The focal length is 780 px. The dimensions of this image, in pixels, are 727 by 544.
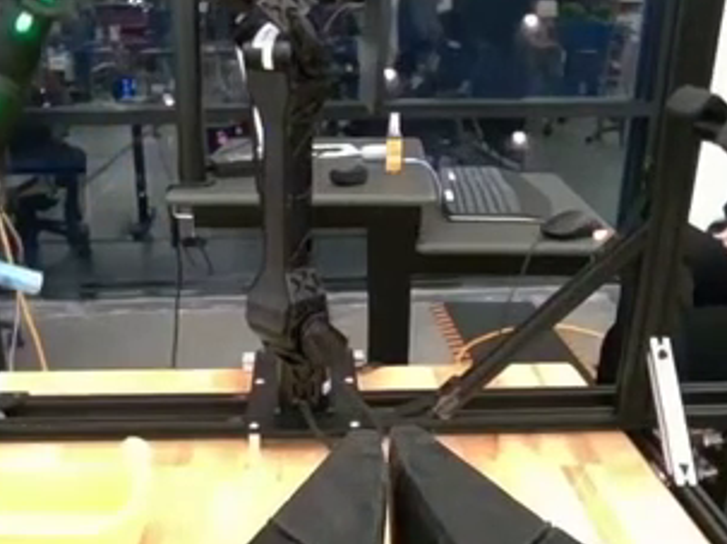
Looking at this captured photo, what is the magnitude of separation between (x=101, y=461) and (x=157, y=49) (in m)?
2.875

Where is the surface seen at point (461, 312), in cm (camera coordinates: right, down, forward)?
(19.1, 8.2, 154.2)

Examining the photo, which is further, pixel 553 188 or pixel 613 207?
pixel 613 207

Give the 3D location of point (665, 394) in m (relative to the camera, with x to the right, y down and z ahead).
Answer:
(0.308, 0.126, 0.805)

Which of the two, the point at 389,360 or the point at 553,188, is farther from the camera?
the point at 553,188

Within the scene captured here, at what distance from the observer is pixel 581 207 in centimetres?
144.5

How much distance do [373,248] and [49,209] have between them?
8.307 feet

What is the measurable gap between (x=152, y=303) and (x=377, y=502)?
3.448m

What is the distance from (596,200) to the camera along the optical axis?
3.740 m

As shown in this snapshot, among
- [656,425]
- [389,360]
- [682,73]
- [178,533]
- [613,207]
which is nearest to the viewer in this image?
[178,533]

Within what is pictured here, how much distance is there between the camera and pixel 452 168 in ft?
5.913

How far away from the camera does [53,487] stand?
2.227 ft

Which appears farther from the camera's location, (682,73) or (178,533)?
(682,73)

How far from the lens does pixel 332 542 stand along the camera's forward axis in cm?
6.8

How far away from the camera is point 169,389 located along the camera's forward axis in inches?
35.66

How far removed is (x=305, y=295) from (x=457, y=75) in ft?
9.800

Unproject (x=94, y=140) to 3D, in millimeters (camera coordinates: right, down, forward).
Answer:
(-1175, -573, 3365)

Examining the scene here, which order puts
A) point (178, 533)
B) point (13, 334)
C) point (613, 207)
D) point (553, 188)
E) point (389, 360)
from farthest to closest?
1. point (613, 207)
2. point (13, 334)
3. point (553, 188)
4. point (389, 360)
5. point (178, 533)

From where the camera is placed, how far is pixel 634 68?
3646mm

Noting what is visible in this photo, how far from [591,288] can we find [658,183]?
0.389 ft

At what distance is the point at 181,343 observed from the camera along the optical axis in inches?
116.04

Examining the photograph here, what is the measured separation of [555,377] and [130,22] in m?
2.907

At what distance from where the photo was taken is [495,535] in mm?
71
